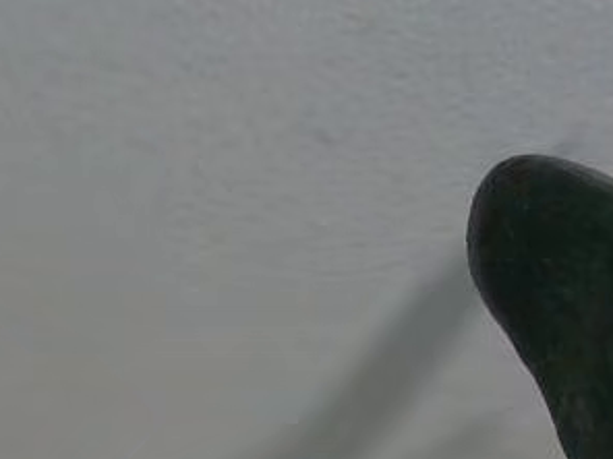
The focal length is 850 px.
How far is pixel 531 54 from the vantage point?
9.37 inches

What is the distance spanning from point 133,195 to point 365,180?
0.071m

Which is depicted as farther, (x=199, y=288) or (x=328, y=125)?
(x=199, y=288)

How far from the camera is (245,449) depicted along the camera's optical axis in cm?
37.0

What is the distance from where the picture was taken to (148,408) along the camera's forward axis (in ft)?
1.065

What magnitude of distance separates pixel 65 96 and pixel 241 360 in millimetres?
145

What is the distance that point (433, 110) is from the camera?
24.4cm

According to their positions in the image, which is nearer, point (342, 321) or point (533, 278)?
point (533, 278)

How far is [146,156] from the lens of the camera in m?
0.226

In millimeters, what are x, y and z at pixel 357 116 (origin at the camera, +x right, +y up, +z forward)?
(14, 32, 238)

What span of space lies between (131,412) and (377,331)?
9.9cm

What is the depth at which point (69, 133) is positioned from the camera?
0.698 ft

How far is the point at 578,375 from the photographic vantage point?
8.9cm

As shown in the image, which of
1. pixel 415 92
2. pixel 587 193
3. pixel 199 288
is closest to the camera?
pixel 587 193

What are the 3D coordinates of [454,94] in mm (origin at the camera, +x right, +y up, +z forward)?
(41, 39, 242)

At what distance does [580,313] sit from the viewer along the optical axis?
0.288 ft

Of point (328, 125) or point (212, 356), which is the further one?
point (212, 356)

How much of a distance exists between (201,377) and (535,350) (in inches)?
9.19

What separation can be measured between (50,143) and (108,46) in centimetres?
3.4

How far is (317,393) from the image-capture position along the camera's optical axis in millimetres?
350

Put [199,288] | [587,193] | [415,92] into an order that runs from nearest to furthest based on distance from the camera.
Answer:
[587,193] → [415,92] → [199,288]

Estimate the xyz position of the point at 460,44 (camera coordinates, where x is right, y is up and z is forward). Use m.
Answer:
(0.041, 0.050, 0.228)

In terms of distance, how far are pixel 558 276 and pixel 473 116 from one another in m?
0.165
